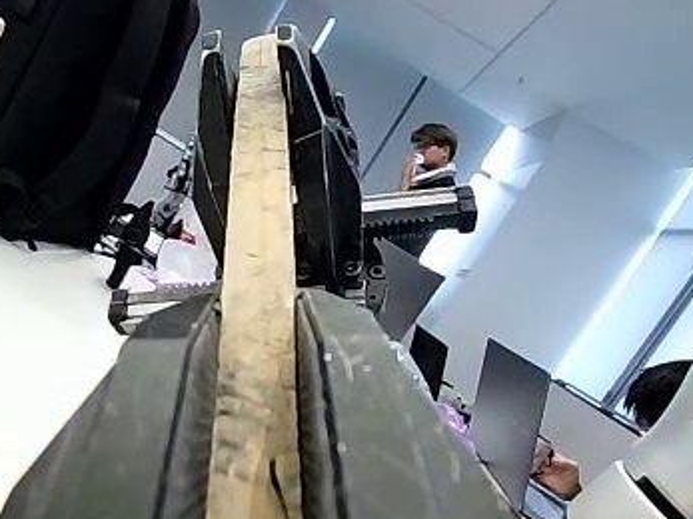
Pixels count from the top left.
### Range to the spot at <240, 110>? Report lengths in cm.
14.4cm

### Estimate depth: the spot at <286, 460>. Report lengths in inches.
3.0in

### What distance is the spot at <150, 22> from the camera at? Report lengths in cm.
72.7cm

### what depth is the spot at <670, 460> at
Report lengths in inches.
13.4in

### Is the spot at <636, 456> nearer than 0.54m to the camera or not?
yes

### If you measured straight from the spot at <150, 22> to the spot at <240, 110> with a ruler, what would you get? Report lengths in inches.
26.4in

